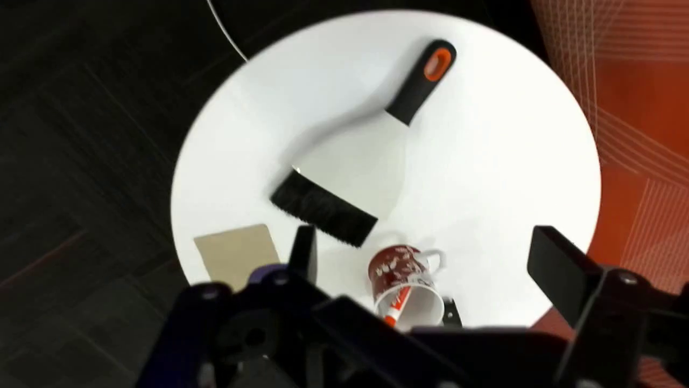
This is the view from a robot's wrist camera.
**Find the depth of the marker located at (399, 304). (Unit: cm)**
about 51.6 cm

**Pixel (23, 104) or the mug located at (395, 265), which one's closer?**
the mug located at (395, 265)

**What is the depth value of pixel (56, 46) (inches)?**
about 45.0 in

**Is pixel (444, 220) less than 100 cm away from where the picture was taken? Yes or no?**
yes

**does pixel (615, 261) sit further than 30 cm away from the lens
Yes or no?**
yes

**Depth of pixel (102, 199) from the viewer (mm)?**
about 1347 mm

